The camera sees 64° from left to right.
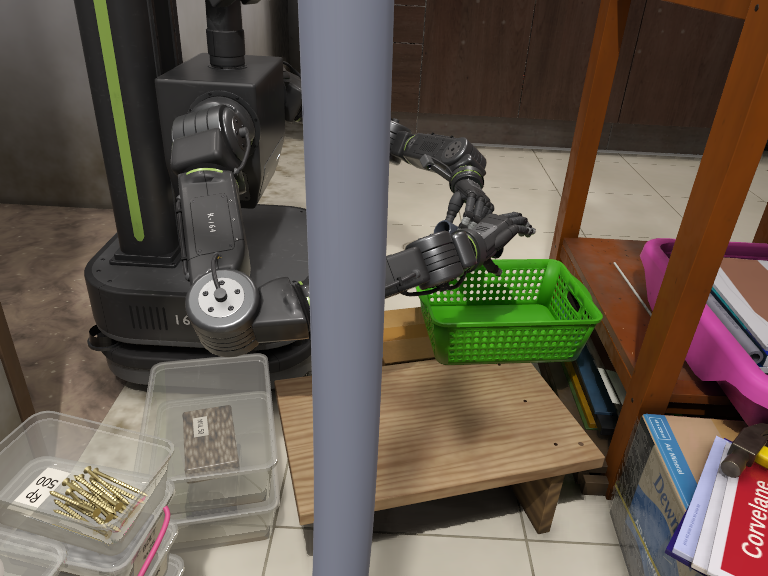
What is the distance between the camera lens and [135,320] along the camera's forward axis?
1110mm

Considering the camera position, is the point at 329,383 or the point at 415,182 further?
the point at 415,182

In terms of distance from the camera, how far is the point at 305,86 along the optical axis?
0.361ft

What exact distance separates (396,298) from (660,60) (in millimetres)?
1777

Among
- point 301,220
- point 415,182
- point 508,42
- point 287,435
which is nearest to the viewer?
point 287,435

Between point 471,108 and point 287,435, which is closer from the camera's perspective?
point 287,435

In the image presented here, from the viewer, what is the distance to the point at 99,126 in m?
1.052

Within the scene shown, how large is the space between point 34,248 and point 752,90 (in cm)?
177.1

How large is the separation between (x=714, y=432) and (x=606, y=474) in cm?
22.3

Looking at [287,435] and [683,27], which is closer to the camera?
[287,435]

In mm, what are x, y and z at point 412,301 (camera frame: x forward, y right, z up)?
(1582, 74, -35)

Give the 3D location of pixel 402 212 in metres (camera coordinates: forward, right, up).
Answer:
(2.093, 0.064, 0.259)

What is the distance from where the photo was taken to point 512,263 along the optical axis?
121.5cm

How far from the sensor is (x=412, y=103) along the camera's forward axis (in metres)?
2.670

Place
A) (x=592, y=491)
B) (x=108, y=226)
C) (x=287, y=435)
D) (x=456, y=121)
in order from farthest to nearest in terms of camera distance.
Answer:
1. (x=456, y=121)
2. (x=108, y=226)
3. (x=592, y=491)
4. (x=287, y=435)

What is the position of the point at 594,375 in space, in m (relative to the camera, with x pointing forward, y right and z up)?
(1.189, 0.411, -0.171)

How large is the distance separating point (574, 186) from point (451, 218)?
380 mm

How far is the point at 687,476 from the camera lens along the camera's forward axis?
2.623 feet

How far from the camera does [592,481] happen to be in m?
1.033

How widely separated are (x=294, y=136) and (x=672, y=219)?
5.402 ft

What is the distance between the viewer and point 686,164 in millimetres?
2717

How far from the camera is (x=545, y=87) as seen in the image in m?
2.621

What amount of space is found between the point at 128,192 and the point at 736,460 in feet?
3.411
